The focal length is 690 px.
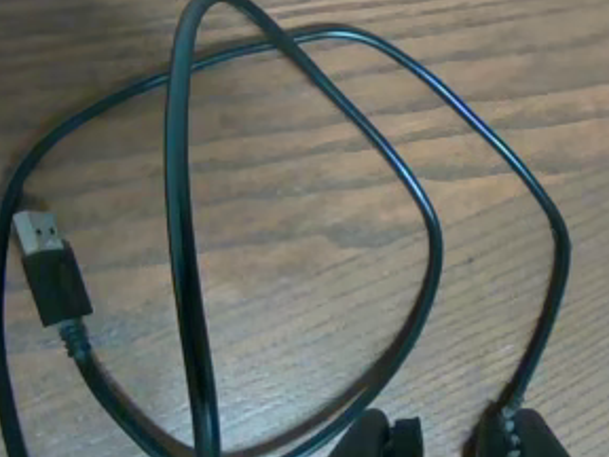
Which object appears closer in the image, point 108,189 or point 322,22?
point 108,189

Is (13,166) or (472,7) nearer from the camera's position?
(13,166)

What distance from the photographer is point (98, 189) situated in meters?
0.23

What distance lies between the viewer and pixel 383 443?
9.2 centimetres

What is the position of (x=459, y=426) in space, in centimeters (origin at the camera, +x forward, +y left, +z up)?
(24.2, -5.6, -7.1)

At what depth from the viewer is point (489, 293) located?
252mm

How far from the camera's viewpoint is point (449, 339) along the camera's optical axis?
24.6cm

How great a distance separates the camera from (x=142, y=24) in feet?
0.78

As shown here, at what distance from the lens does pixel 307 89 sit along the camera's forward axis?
0.25m

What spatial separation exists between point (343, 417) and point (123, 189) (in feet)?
0.33

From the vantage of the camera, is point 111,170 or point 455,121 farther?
point 455,121

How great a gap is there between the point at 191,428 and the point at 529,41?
0.640 feet

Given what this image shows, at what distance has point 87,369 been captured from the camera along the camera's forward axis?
0.22 m

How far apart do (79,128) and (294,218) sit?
7.2 centimetres

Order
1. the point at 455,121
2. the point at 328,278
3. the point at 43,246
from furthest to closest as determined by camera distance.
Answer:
the point at 455,121, the point at 328,278, the point at 43,246

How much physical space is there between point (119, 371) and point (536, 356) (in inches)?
5.64

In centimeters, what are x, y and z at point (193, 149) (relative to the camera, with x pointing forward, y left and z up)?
(23.6, 3.4, 2.6)

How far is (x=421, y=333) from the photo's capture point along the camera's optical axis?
0.24 meters

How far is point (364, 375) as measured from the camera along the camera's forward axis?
0.24 m

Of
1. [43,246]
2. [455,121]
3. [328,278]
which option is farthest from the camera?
[455,121]

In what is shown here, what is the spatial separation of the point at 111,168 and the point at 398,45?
0.364 ft

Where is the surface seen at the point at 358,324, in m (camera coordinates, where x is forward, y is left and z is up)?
(0.239, -0.019, -0.033)

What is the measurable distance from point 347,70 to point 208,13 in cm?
5.1
